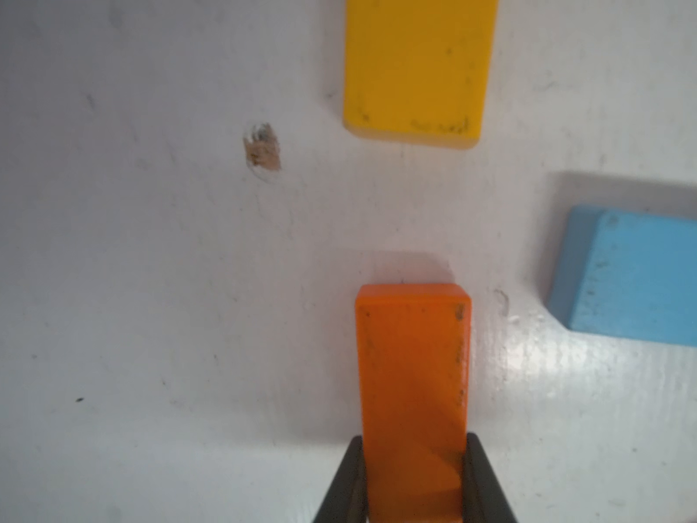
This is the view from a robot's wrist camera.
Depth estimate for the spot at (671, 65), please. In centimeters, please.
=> 5.7 centimeters
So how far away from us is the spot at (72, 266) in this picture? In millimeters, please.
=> 103 millimeters
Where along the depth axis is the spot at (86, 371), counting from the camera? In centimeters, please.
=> 11.1 centimeters
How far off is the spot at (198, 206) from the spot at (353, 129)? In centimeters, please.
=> 5.1 centimeters
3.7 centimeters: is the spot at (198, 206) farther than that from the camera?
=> yes
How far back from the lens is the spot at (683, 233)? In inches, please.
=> 2.1 inches
